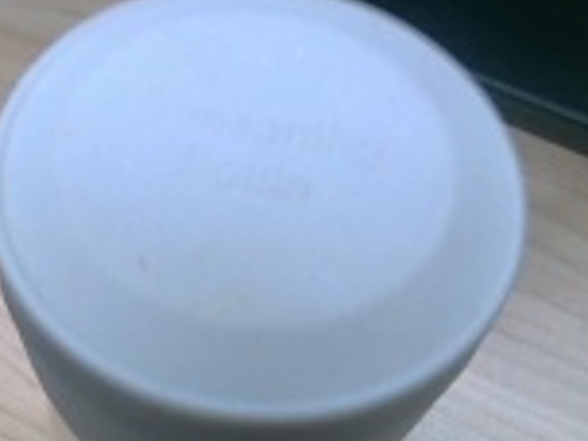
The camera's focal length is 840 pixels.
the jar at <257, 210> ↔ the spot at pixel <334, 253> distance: 0.008 m
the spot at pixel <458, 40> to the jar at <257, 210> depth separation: 0.189 m
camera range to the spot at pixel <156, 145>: 0.084 m
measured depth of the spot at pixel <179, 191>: 0.082 m
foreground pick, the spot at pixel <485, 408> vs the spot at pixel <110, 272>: the spot at pixel <110, 272>
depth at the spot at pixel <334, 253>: 0.081 m
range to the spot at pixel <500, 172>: 0.089 m
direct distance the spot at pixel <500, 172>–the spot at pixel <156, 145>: 0.035 m
